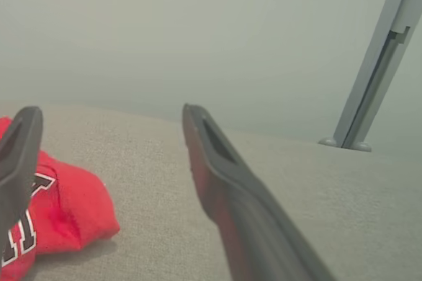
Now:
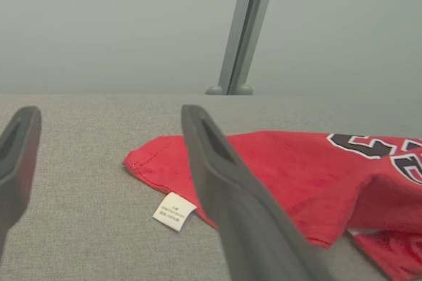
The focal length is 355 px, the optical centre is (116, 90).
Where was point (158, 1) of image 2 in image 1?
[279, 44]
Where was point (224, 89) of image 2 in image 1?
[338, 143]
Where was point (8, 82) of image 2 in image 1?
[119, 103]
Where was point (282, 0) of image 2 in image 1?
[418, 58]
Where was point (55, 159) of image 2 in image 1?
[183, 179]
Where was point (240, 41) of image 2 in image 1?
[363, 95]
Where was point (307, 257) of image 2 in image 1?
on the gripper
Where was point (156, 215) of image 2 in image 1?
hidden
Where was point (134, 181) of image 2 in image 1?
hidden
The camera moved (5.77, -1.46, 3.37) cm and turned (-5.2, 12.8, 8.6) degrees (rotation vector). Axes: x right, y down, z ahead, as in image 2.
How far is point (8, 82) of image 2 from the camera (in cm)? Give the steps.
Match in image 1: (119, 103)
Lens distortion: small
Corrected for the turn = (119, 103) rotated by (5.2, -12.8, -8.6) degrees = (38, 76)
Parallax in x = 38 - 8 = 30 px
Pixels from centre = 38 - 116 = -78 px
Depth = (focal length * move right - pixels from centre * move ahead) / parallax = (355 * 5.77 - (-78) * 3.37) / 30 = (2048.35 - (-262.86)) / 30 = 2311.21 / 30 = 77.0 cm
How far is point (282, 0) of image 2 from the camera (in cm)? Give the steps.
Match in image 1: (418, 58)
Lens distortion: too large to triangulate
Depth by eye ≈ 74.5 cm
